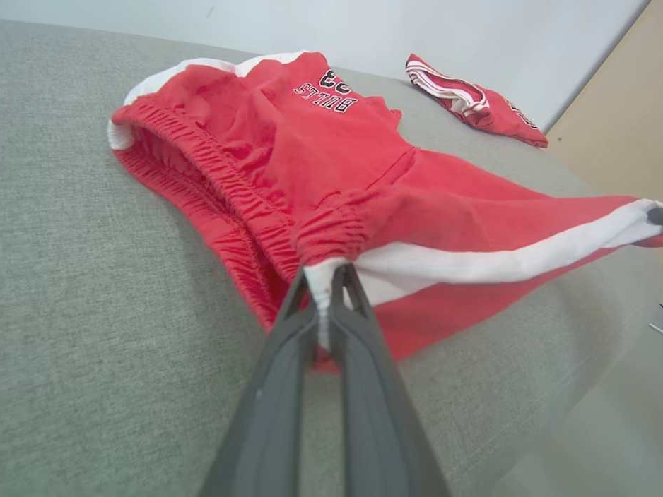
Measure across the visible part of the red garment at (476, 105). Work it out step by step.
Actual size ≈ 24.9 cm
Edge pixels: (407, 74), (546, 137)
Size in pixels = sqrt((546 - 407)^2 + (137 - 74)^2) = 153 px
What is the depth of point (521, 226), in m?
0.178
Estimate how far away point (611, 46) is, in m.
1.079
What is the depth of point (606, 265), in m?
0.359
